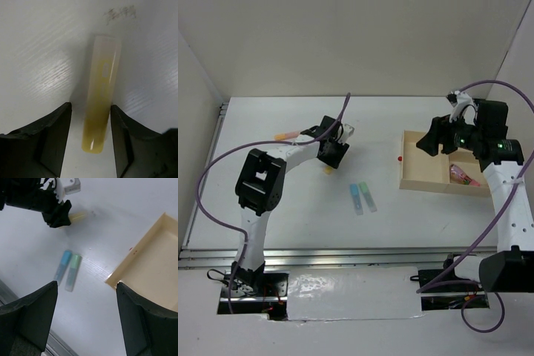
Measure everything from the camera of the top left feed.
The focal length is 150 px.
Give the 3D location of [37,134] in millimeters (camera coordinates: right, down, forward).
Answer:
(-24, 21, 69)

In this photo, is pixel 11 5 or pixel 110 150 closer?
pixel 11 5

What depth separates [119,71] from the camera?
137mm

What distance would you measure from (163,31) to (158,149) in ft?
0.372

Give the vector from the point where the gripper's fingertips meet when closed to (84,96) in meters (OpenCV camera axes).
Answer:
(-0.006, -0.011, 0.000)

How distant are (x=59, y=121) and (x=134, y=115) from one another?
82 millimetres

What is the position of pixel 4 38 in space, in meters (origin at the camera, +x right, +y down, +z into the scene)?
(-0.077, -0.047, 0.136)

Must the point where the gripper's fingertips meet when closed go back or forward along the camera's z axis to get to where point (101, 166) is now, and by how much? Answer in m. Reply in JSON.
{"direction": "forward", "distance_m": 0.031}

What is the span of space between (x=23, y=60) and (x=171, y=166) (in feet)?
0.469

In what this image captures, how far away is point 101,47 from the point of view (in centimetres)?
12.8

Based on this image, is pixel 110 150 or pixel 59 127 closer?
pixel 59 127

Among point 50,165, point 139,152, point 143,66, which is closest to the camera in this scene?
point 139,152

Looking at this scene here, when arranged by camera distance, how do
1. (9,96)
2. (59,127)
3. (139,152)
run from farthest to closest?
1. (9,96)
2. (59,127)
3. (139,152)

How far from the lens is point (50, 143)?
87 mm

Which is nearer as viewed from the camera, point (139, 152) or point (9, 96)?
point (139, 152)

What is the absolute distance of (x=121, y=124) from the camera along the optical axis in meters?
0.089

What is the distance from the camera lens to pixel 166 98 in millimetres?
142

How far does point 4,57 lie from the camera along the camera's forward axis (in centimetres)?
14.2

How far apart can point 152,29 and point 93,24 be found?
0.165 ft

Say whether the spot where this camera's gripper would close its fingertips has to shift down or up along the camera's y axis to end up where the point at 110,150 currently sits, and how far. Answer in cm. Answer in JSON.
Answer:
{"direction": "down", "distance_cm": 5.5}

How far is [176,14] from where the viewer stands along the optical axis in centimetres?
11.6

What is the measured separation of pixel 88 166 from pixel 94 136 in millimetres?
62

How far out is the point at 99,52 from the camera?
0.130 metres

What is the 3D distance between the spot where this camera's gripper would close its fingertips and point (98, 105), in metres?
0.015

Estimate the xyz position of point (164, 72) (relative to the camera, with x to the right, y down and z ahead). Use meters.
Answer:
(0.071, -0.016, 0.134)

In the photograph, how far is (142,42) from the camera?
0.126m

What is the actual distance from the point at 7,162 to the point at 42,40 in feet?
0.356
